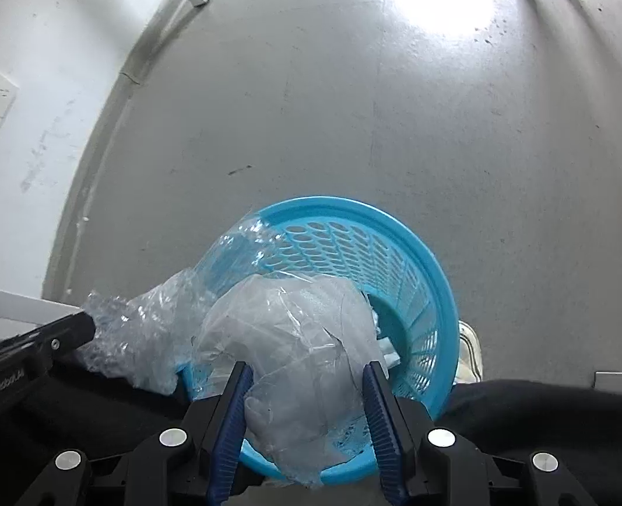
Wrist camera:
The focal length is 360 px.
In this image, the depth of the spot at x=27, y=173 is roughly 63 centimetres.
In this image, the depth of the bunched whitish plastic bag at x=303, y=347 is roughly 12 centimetres.
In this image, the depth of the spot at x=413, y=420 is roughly 8 centimetres.
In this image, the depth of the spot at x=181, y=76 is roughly 87 centimetres.
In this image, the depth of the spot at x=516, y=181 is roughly 55 centimetres.
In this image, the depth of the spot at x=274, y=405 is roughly 12 centimetres.
